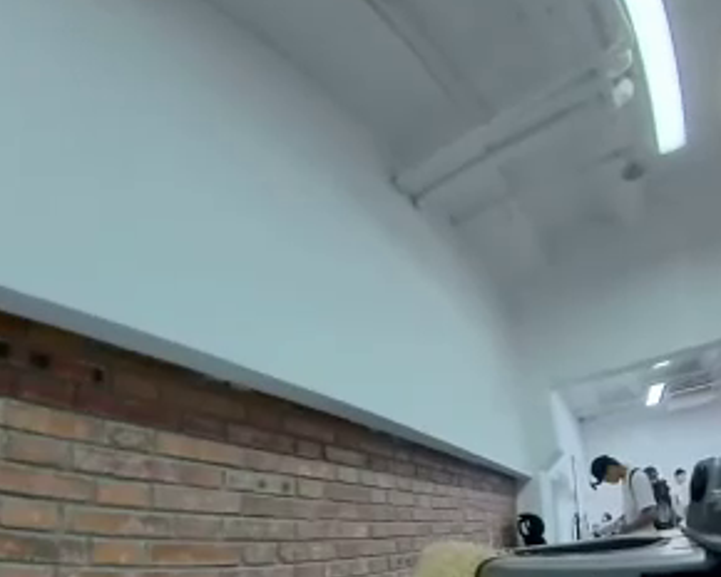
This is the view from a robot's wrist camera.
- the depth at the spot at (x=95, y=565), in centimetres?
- 40.6 cm
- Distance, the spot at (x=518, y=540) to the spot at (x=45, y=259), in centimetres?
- 307.3 cm
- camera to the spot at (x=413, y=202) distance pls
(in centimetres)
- 235.2 cm
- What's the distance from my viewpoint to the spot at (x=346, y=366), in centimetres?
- 107.3 cm
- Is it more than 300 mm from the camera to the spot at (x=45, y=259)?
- yes
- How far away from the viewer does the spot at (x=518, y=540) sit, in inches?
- 92.5 in
